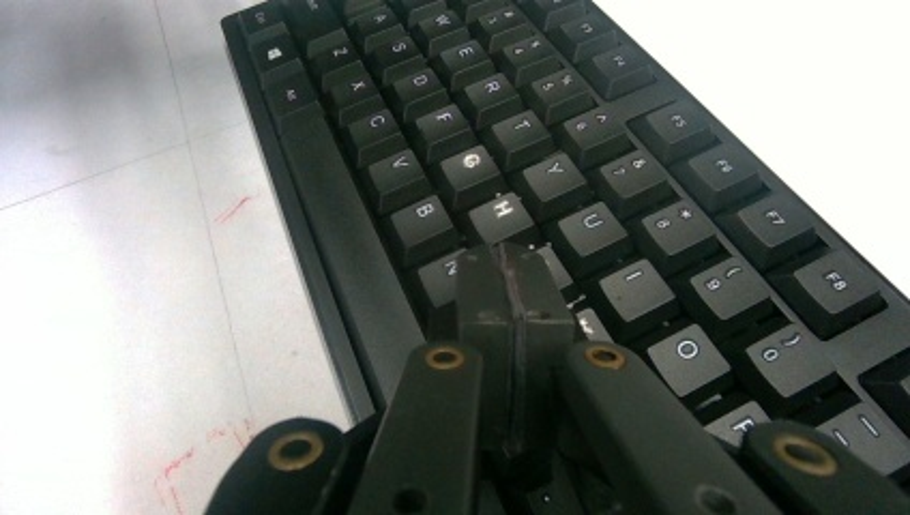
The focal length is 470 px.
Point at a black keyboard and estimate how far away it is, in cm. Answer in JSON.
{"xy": [473, 123], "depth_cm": 14.6}
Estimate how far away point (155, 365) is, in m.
0.133
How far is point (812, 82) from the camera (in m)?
0.167
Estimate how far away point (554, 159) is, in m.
0.131
